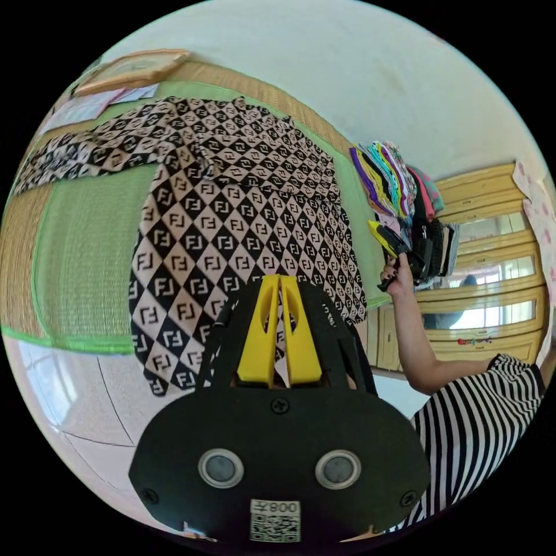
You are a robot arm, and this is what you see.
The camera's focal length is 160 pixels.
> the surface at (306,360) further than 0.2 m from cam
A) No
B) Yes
A
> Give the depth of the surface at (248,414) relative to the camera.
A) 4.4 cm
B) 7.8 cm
A
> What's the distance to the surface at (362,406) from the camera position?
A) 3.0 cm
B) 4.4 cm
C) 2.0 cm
B
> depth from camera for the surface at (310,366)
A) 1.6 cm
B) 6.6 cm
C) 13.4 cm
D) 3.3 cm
B
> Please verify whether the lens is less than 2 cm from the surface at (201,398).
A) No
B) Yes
A
